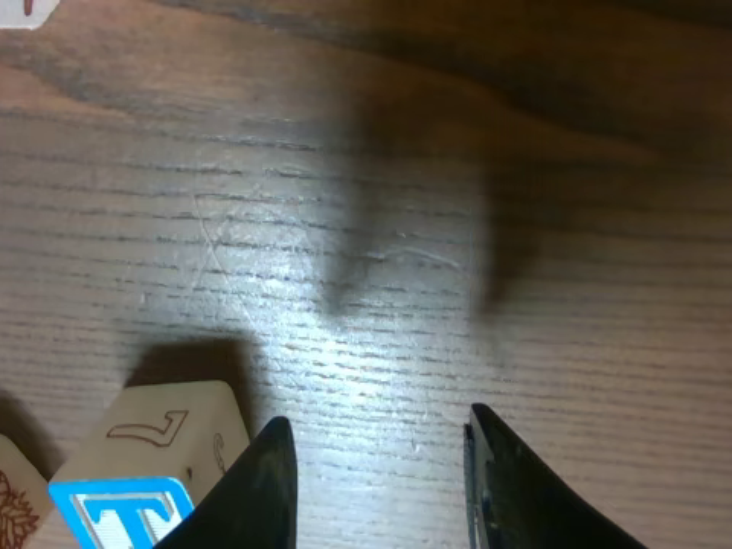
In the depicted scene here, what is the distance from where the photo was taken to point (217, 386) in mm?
121

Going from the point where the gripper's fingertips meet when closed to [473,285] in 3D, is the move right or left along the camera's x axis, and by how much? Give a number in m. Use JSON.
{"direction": "right", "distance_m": 0.023}

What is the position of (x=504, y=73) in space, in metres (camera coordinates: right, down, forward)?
(0.025, -0.036, 0.089)

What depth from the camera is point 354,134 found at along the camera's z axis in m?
0.095

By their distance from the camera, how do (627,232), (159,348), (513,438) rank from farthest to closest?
(159,348) > (627,232) > (513,438)

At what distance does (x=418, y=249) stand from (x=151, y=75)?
0.062 m

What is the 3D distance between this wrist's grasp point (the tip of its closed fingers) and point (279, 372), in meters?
0.035

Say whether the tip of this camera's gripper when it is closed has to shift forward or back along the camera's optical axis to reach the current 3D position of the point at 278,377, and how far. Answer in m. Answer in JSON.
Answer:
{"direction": "forward", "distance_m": 0.026}

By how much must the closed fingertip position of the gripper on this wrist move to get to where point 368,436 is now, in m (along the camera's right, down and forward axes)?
(0.001, 0.007, 0.032)

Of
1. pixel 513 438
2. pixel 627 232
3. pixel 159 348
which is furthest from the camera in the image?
pixel 159 348

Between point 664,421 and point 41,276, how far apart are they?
151mm

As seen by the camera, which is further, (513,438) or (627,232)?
(627,232)

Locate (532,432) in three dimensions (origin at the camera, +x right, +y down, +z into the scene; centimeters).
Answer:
(4.2, 3.9, 12.3)

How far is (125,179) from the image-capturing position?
10.2 centimetres

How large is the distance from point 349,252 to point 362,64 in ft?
0.122

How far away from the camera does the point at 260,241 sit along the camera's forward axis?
106 mm

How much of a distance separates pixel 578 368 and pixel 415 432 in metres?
0.042

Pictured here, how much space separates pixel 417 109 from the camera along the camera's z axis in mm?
92

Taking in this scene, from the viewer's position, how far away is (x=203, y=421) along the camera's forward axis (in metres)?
0.112

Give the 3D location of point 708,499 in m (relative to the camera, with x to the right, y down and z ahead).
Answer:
(0.089, 0.059, 0.128)

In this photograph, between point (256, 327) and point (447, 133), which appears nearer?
point (447, 133)

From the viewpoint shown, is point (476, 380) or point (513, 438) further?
point (476, 380)

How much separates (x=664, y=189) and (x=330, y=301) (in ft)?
0.234

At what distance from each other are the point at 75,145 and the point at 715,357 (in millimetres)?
146

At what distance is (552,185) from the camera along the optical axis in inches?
3.79

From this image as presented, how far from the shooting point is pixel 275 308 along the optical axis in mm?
113

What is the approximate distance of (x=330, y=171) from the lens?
0.099 m
